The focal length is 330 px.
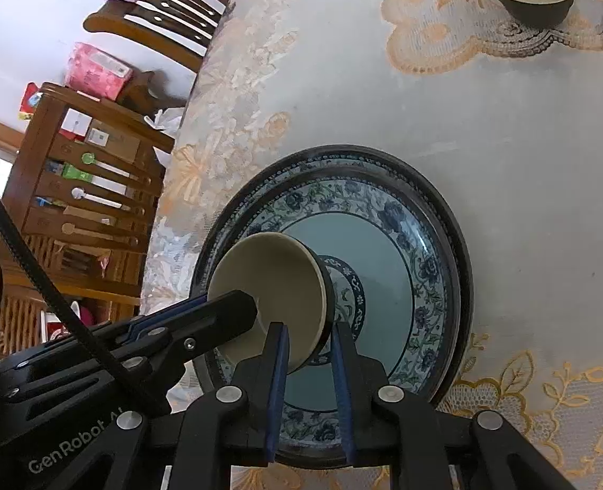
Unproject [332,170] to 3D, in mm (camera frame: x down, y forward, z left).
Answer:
(-41, 173, -17)

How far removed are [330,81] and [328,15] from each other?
0.341 feet

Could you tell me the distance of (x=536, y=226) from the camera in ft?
0.41

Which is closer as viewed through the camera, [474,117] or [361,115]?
[474,117]

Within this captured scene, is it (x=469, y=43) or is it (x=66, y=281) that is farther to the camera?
(x=66, y=281)

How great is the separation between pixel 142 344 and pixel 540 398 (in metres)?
0.16

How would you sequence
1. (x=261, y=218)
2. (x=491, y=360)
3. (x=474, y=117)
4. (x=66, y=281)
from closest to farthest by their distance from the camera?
(x=491, y=360) → (x=474, y=117) → (x=261, y=218) → (x=66, y=281)

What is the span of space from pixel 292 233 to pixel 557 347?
15.3 centimetres

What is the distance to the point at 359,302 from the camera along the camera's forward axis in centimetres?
15.2

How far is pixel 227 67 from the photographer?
1.097ft

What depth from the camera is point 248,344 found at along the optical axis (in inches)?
5.71

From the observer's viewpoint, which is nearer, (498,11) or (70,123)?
(498,11)

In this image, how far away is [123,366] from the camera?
79 mm

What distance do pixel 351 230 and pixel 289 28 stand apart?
0.26m

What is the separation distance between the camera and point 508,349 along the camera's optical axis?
0.12 m

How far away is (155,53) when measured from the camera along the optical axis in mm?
1285

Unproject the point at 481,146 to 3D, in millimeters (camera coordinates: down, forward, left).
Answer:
(-53, 151, -97)

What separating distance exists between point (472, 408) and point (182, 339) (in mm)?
129

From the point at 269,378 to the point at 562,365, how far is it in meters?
0.13

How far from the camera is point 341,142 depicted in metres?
0.21

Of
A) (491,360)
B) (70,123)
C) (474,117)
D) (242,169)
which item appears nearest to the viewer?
(491,360)

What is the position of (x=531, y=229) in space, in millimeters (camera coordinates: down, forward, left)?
(-8, 127, -109)

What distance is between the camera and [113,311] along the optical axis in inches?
46.25
